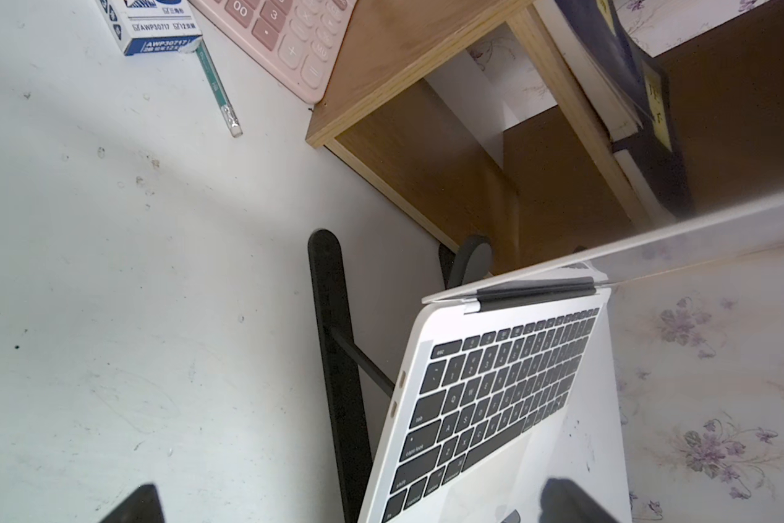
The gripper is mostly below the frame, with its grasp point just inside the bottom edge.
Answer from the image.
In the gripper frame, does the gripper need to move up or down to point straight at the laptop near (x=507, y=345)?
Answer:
Move down.
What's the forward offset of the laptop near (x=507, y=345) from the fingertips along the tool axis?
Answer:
14 cm ahead.
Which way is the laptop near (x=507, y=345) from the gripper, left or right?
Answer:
Right, that's it.
